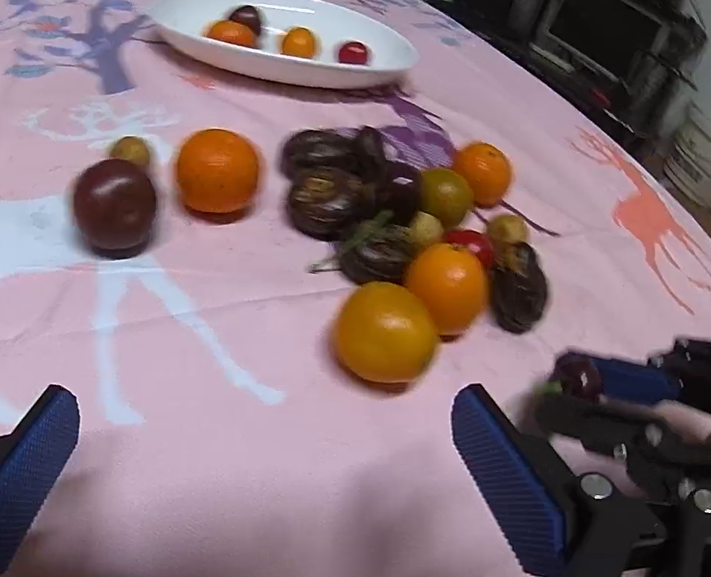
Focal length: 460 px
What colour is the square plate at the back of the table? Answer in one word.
Oval
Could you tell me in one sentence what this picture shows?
A gripper with blue-padded jaws is above a table where various round fruits and dark, wrinkled items are scattered near a dish.
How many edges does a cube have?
Twelve edges
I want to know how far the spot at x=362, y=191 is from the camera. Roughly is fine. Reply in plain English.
The spot at x=362, y=191 is at a depth of 22 cm.
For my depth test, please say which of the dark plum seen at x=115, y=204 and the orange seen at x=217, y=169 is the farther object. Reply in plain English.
Of the dark plum seen at x=115, y=204 and the orange seen at x=217, y=169, the camera is farther from the orange.
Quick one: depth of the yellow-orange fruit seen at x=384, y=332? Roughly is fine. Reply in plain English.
The distance between the lens and the yellow-orange fruit seen at x=384, y=332 is 16 cm.
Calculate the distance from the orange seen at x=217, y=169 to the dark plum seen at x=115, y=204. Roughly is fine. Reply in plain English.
A straight line from the orange seen at x=217, y=169 to the dark plum seen at x=115, y=204 would be 5 cm long.
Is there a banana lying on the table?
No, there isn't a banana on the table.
